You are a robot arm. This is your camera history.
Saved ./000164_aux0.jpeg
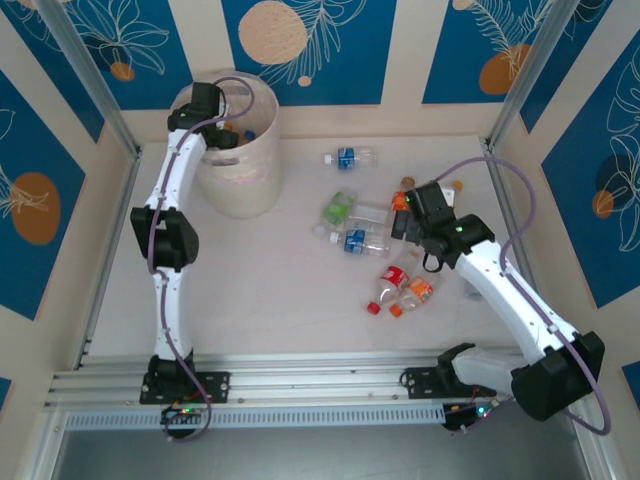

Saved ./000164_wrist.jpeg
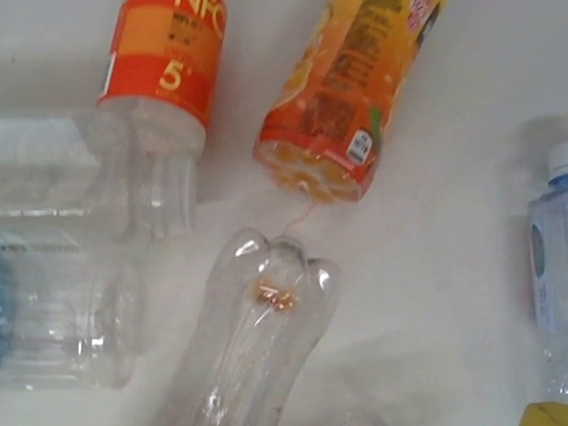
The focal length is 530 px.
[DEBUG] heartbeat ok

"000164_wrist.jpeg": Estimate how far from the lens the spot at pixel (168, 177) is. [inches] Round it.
Looking through the camera, the spot at pixel (168, 177) is about 9 in away.
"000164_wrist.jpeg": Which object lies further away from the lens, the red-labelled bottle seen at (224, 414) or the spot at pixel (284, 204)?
Ranking the red-labelled bottle seen at (224, 414) and the spot at pixel (284, 204) by depth, the farther comes out as the spot at pixel (284, 204).
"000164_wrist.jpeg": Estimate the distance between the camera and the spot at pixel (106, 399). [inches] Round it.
The camera depth at the spot at pixel (106, 399) is 11 in.
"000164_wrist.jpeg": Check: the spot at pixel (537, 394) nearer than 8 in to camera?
no
